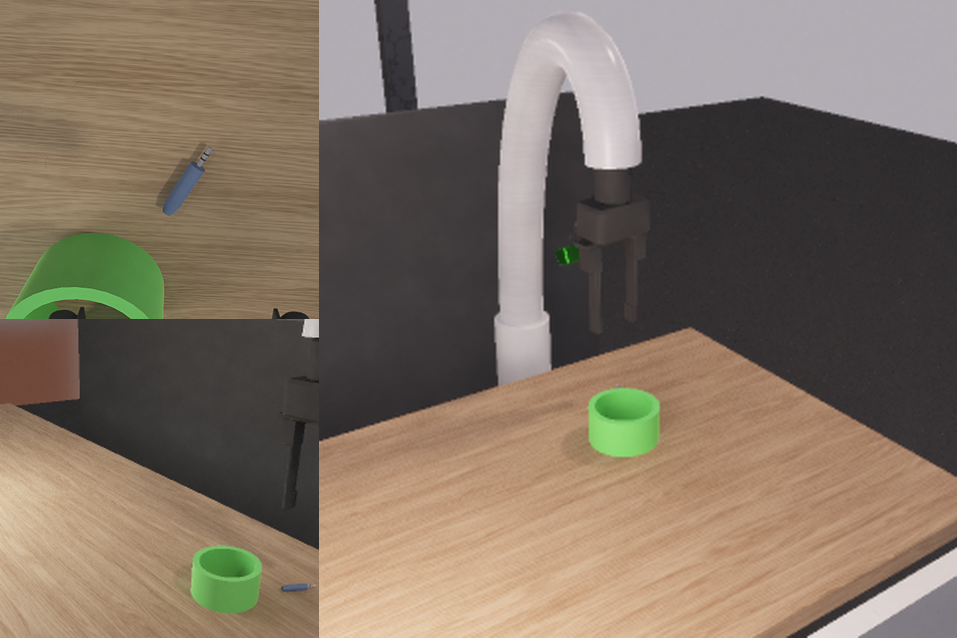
[request] Depth estimate for the plug at (x=185, y=184), please. Report lengths in inches. Format: JSON
[reply] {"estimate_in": 7.4}
[request] Is the spot at pixel (x=235, y=238) more distant from the camera than 10 inches? Format: JSON
[reply] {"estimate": false}
[request] Is the spot at pixel (x=288, y=54) more in the foreground than the spot at pixel (x=206, y=174)? Format: JSON
[reply] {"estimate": true}
[request] distance from camera to the spot at pixel (x=309, y=86)? Report lengths in inches. Format: JSON
[reply] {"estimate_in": 6.8}
[request] I need to know if the spot at pixel (x=96, y=169) is closer than 16 inches to the camera. Format: JSON
[reply] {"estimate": true}
[request] From this vantage point, how far off is the spot at pixel (x=213, y=133)? Report lengths in inches. Format: JSON
[reply] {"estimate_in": 7.3}
[request] Tell me the distance from the viewpoint to the spot at pixel (x=222, y=227). Report lengths in inches. Format: JSON
[reply] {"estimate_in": 8.3}
